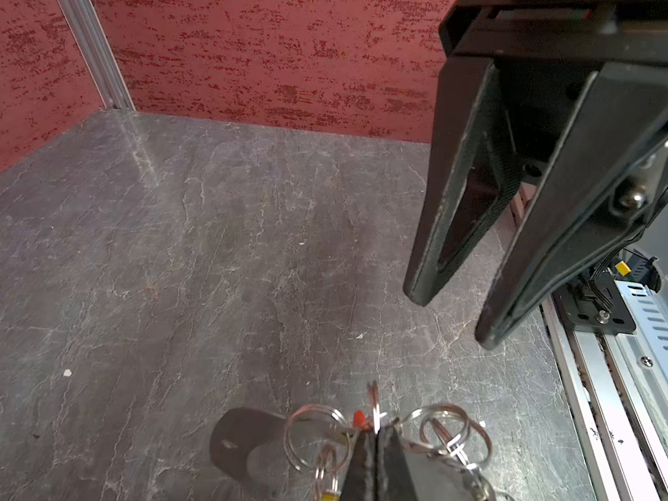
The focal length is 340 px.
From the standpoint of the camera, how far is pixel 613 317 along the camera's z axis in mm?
314

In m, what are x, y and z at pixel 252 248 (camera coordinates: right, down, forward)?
(-0.091, -0.002, 0.411)

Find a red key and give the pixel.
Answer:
(358,418)

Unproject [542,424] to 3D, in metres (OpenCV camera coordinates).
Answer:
(0.171, 0.133, 0.258)

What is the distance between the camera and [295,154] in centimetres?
55.9

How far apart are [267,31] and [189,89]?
19.8 cm

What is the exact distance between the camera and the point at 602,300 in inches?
12.21

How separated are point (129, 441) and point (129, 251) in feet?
0.68

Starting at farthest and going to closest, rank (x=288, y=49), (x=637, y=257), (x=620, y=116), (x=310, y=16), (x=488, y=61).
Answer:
(x=288, y=49) → (x=310, y=16) → (x=637, y=257) → (x=488, y=61) → (x=620, y=116)

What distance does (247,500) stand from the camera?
24.0cm

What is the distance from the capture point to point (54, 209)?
46.8 cm

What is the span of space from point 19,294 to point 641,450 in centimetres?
57.8

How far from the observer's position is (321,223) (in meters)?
0.44

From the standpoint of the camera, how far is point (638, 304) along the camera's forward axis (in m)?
0.33

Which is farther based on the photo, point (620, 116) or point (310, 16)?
point (310, 16)

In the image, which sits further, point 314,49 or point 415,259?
point 314,49

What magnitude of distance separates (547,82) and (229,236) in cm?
38.0

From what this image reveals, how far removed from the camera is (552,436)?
0.25 meters
